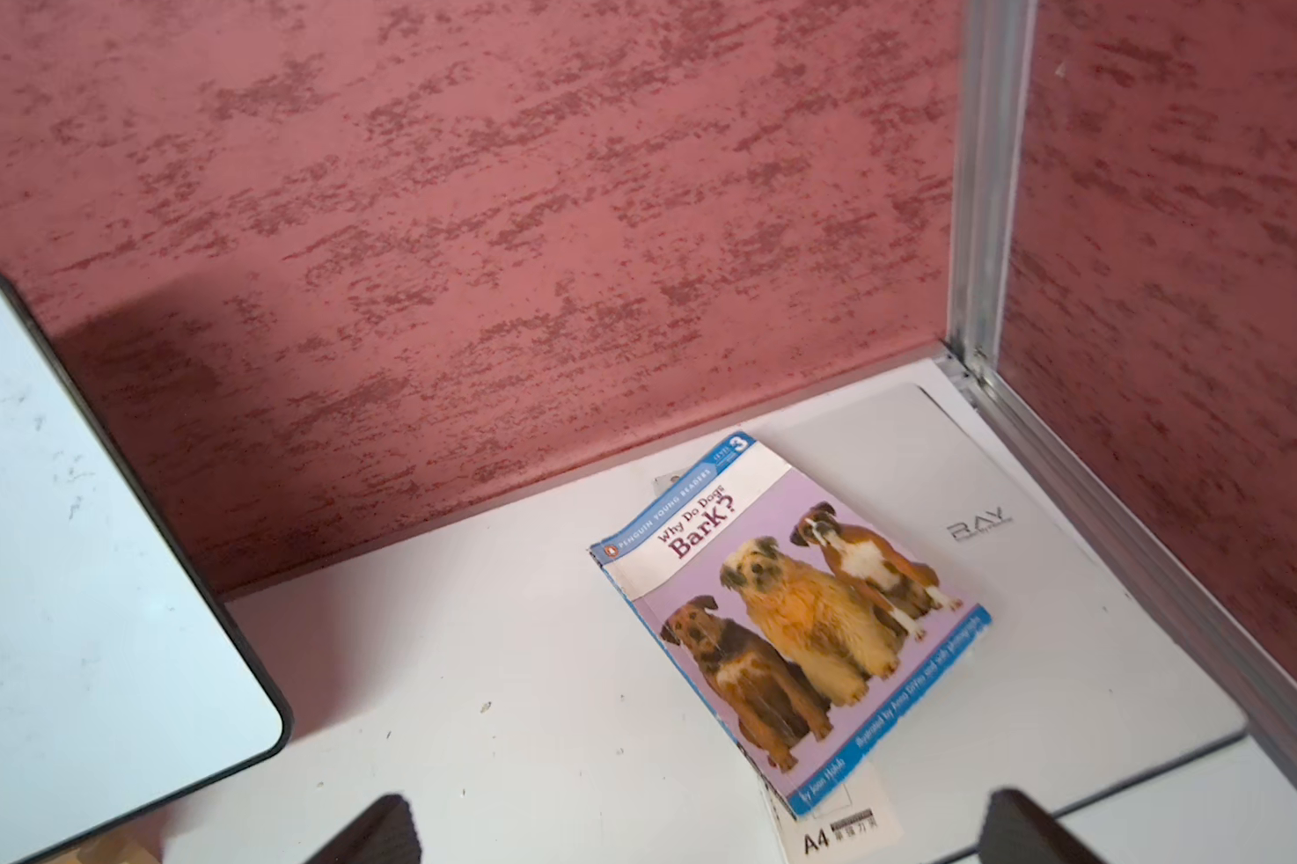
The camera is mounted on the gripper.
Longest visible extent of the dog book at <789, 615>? About 220 millimeters
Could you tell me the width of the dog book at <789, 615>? About 151 millimeters
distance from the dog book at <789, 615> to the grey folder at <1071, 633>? About 156 millimeters
